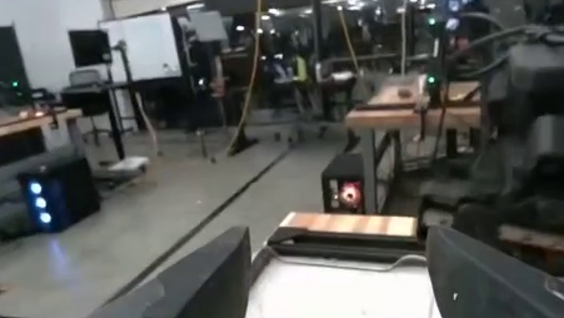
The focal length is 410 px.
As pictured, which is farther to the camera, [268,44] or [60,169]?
[268,44]

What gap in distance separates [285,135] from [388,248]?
4.543m

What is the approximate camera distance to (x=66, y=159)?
3419mm

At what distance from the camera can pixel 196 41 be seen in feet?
15.825

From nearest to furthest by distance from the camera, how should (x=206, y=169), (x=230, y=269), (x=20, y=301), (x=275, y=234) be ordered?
1. (x=230, y=269)
2. (x=275, y=234)
3. (x=20, y=301)
4. (x=206, y=169)

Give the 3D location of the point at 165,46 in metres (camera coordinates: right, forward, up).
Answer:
(-1.335, 4.786, 1.287)

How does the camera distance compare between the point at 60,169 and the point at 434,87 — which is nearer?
the point at 434,87

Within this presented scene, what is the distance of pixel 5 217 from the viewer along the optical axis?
3272mm

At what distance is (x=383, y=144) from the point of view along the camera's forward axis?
2370mm

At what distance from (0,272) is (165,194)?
143.0cm

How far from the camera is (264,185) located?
3.767m

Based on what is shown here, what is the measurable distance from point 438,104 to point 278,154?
10.011ft

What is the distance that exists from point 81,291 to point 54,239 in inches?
38.05

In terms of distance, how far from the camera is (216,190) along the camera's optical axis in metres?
3.805

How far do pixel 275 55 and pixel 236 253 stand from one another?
4.738 m

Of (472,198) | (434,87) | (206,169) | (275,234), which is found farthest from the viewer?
(206,169)

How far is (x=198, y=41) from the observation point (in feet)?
15.807

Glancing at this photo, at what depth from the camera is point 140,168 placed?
4.455 m

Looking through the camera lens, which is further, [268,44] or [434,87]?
[268,44]

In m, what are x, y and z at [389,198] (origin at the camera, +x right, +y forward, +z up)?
(0.681, 2.523, -0.250)

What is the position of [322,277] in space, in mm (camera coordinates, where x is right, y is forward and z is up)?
(66, 652, -193)

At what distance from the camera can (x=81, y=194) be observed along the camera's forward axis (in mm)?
3458

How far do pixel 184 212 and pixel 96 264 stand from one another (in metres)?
0.850
